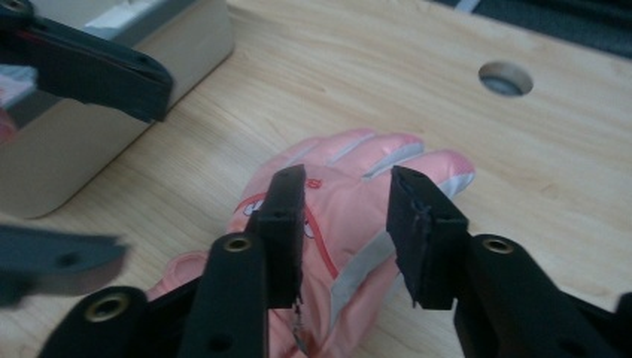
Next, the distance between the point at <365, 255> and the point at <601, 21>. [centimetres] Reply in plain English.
From the point at <365, 255> to the point at <601, 21> it is 175.5 cm.
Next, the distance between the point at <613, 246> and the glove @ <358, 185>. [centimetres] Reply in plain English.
From the point at <613, 246> to the glove @ <358, 185> it is 20.3 cm.
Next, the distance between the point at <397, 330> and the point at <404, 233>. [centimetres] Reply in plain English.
From the point at <397, 330> to the point at <404, 233> it is 13.6 cm.
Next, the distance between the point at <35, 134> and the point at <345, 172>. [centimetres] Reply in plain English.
From the point at <35, 134> to the point at <345, 172> it is 19.6 cm.
